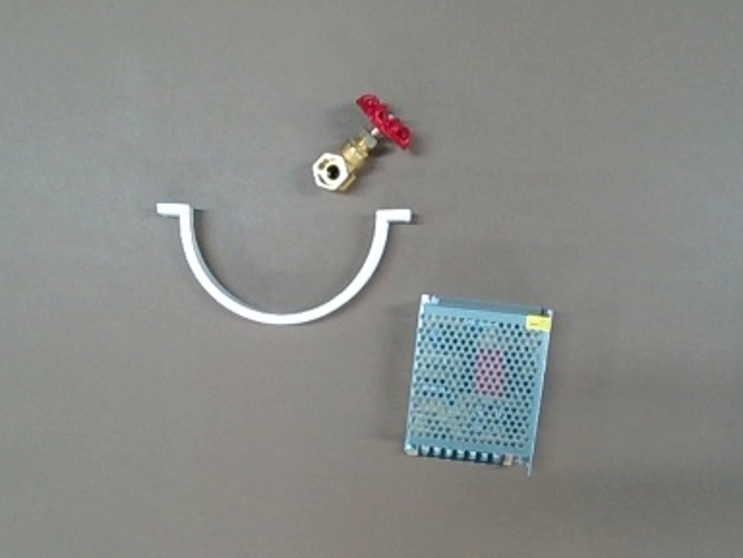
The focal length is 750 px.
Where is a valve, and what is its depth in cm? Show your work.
Pixel: (335, 169)
Opposite edges: (320, 186), (392, 114)
Span in the image = sqrt((392 - 320)**2 + (186 - 114)**2) = 102 px
Real span ~ 7.5 cm
Depth = focal length * real span / span in the image = 750 * 7.5 / 102 = 55.1 cm
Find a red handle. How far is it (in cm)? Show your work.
Pixel: (395, 130)
Opposite edges: (361, 97), (409, 145)
Span in the image = sqrt((409 - 361)**2 + (145 - 97)**2) = 68 px
Real span ~ 4.9 cm
Depth = focal length * real span / span in the image = 750 * 4.9 / 68 = 54.0 cm
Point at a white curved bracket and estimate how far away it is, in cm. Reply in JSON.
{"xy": [395, 216], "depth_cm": 57.4}
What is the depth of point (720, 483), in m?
0.614
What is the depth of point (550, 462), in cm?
61.9
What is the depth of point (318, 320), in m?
0.613
